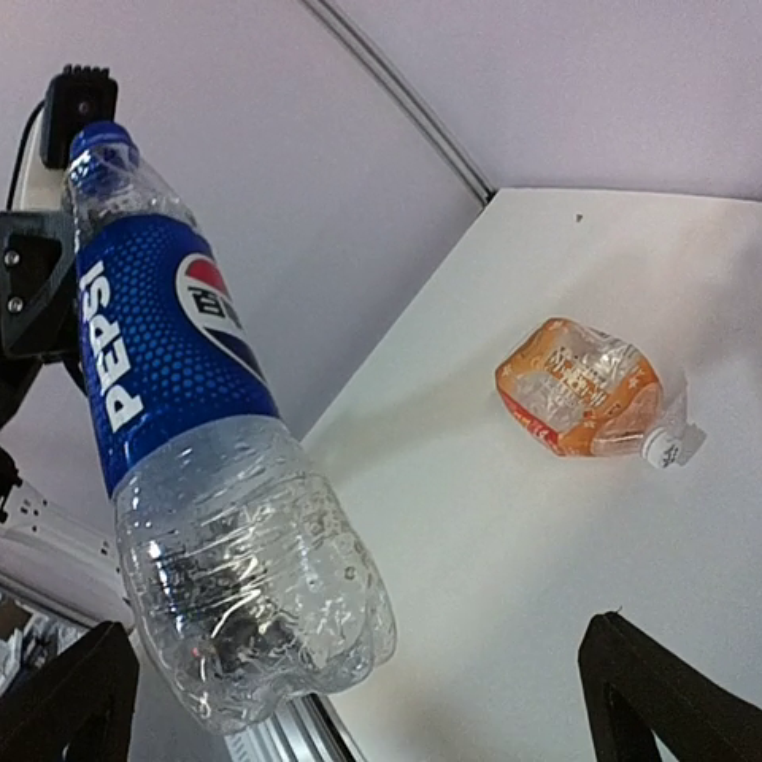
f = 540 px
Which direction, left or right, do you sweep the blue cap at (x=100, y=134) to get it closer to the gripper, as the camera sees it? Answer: Right
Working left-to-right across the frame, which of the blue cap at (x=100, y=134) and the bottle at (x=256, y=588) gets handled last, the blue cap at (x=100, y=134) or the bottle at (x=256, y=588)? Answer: The bottle
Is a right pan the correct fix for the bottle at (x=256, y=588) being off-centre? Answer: No
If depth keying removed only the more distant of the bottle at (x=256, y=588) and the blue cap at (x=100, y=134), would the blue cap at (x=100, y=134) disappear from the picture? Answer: Yes
